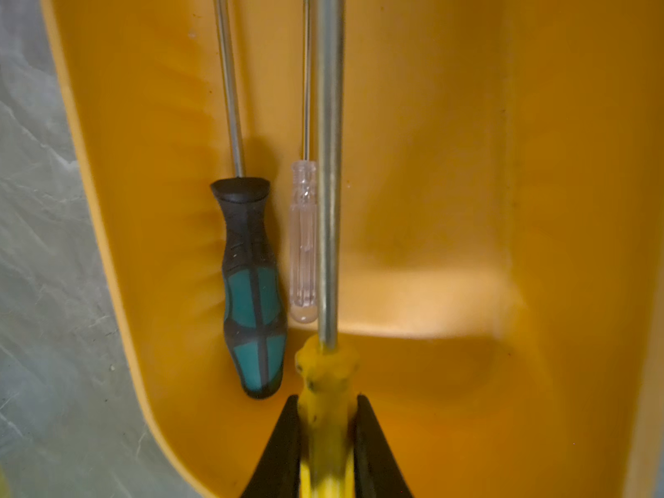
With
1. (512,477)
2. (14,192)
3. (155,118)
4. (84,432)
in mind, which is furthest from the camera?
(84,432)

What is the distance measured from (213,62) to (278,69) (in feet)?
0.120

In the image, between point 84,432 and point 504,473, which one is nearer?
point 504,473

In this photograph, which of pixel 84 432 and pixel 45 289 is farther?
pixel 84 432

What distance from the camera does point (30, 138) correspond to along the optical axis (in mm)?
198

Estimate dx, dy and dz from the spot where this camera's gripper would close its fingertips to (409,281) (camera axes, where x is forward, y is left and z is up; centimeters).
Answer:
(4.5, -4.3, 3.5)

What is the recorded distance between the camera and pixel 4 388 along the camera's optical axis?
287 mm

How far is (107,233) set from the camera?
10.8 centimetres

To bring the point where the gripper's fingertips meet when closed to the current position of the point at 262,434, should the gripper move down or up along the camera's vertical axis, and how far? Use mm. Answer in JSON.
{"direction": "down", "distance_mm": 39}

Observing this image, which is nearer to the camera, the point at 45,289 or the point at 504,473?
the point at 504,473

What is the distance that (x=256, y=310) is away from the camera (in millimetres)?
140

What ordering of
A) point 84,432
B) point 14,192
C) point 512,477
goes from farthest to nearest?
point 84,432 > point 14,192 > point 512,477

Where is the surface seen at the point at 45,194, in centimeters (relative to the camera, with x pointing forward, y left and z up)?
(20.6, 22.6, 4.0)

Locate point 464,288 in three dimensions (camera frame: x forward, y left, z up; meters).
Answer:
(0.133, -0.061, -0.017)

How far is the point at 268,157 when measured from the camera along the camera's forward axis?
0.146m

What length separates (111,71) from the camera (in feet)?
0.351

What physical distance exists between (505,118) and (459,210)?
3.6cm

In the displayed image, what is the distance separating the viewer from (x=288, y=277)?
0.160 meters

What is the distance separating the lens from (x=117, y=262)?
11.2cm

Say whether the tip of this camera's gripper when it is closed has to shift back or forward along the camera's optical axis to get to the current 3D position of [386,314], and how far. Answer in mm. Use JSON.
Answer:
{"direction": "forward", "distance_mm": 52}

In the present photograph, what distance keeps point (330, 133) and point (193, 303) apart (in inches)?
4.88

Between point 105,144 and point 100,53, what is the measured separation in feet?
0.106

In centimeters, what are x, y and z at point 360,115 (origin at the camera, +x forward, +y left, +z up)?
(13.0, -1.3, 5.7)

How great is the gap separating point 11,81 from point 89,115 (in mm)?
183

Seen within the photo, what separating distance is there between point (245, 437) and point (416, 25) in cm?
19.3

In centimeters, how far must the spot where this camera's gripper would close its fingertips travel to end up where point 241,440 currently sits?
7.2

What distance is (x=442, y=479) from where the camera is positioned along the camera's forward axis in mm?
116
